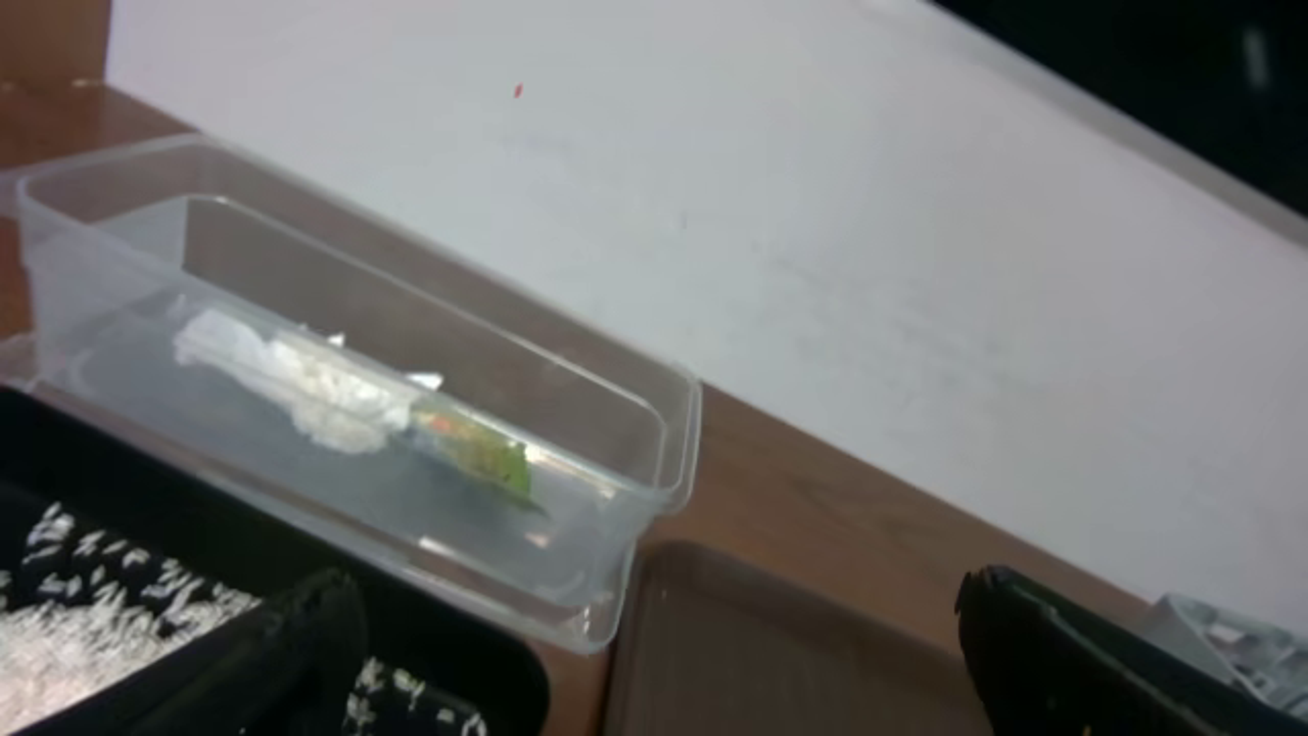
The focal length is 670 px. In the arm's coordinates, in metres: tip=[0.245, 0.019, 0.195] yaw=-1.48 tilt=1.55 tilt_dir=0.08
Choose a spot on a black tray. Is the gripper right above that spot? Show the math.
Black tray: pixel (74, 467)
Spot straight below the gripper: below the picture
Offset right in the picture ≈ -0.174 m
Offset up in the picture ≈ 0.152 m
Picture right, in the arm's axes = (cos(yaw), sin(yaw)) = (cos(-1.48), sin(-1.48)) = (0.091, -0.996)
Picture up, in the arm's axes = (-sin(yaw), cos(yaw)) = (0.996, 0.091)
Move = offset right * picture right + offset up * picture up = -0.174 * (0.091, -0.996) + 0.152 * (0.996, 0.091) = (0.136, 0.187) m
Goal = tip + move = (0.245, 0.019) + (0.136, 0.187) = (0.381, 0.206) m
Length of the move = sqrt(0.136^2 + 0.187^2) = 0.231 m
Lined up (within 0.02 m)? 0.231 >= 0.02, so no
